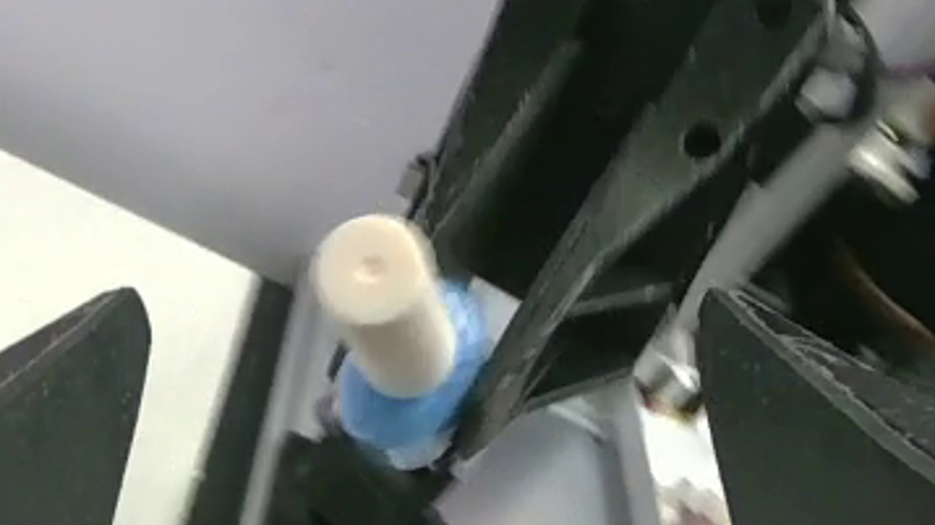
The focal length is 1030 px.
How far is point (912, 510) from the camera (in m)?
0.083
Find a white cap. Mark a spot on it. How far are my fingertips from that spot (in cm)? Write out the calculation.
Where the fingertips would meet: pixel (420, 311), depth ≈ 14.9 cm
White cap: pixel (377, 267), depth ≈ 13.7 cm
Forward = object depth - fingertip depth = 13.7 - 14.9 = -1.2 cm
Right of the fingertips ≈ -0.6 cm
Down from the fingertips ≈ -0.7 cm
Total distance = sqrt(forward^2 + right^2 + down^2) = sqrt((-1.2)^2 + (-0.6)^2 + (-0.7)^2) = 1.5 cm
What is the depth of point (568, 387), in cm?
23.2
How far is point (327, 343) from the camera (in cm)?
81.2
